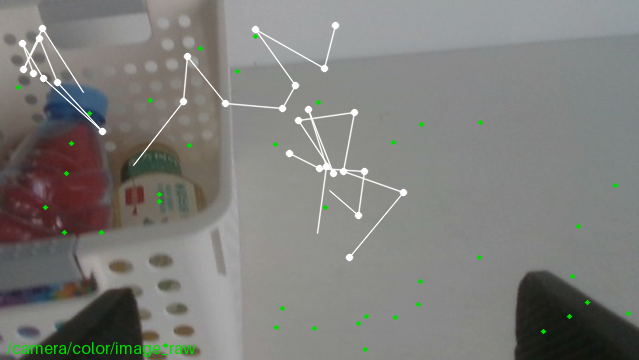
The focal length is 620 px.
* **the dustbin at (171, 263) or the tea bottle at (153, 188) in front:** The dustbin.
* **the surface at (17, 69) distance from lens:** 443 mm.
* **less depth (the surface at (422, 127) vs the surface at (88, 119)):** The surface at (88, 119).
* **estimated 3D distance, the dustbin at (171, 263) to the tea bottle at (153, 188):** 151 mm.
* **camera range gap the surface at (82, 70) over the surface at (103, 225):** 93 mm.
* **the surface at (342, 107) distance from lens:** 557 mm.
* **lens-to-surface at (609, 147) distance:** 478 mm.
